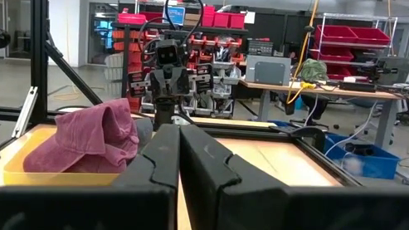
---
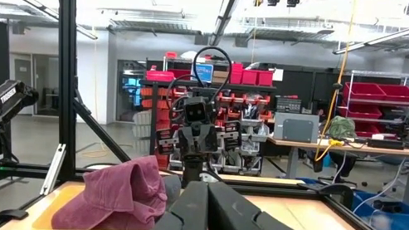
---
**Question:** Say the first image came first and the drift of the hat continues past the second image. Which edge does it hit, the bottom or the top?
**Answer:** the bottom

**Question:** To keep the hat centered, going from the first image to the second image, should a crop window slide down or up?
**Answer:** down

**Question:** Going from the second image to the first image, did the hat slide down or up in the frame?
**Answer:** up

